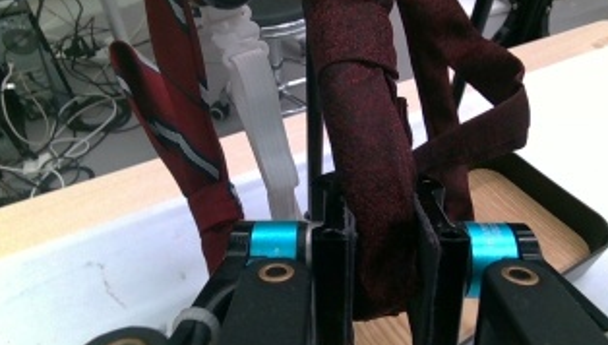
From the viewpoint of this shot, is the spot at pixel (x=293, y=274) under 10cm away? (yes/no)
Yes.

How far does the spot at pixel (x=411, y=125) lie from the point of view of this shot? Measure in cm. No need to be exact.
35cm.

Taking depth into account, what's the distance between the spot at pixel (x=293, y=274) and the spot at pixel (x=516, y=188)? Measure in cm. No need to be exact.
25cm.

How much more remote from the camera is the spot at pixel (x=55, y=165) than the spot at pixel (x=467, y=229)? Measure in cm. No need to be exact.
117cm.

